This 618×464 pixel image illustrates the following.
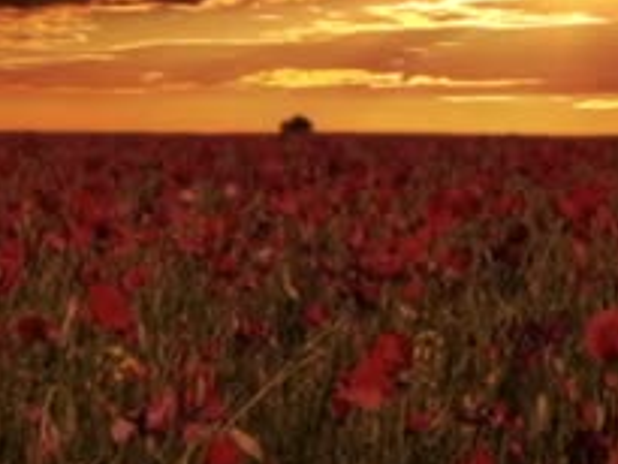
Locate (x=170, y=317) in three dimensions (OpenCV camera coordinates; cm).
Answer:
(-49, 31, 564)

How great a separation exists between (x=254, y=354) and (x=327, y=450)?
123 cm

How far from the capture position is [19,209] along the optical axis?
363 inches

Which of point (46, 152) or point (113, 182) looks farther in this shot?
point (46, 152)

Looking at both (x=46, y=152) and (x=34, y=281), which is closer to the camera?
(x=34, y=281)

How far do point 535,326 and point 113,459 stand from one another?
1455 millimetres

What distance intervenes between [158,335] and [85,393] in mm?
605

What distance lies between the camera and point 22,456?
141 inches

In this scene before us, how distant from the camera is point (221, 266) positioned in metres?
5.68

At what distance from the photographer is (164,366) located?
439cm

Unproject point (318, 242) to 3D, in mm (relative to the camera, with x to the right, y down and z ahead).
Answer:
(46, 52, 7684)

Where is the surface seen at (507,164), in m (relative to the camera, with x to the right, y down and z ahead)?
(1.79, -0.61, 14.19)

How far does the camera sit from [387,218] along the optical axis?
27.1 ft

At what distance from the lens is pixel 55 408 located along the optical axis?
401 cm

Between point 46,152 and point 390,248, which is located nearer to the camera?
point 390,248

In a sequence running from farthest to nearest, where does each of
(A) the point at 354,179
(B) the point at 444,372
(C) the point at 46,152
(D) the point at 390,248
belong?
1. (C) the point at 46,152
2. (A) the point at 354,179
3. (D) the point at 390,248
4. (B) the point at 444,372

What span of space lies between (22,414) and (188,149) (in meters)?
14.1

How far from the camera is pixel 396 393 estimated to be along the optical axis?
3901mm

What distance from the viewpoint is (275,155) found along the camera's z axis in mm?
15508

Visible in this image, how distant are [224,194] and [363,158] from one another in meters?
4.30

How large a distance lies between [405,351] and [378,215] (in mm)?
5341

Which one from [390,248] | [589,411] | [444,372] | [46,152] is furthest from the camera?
[46,152]

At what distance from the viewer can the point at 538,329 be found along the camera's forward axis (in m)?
4.37
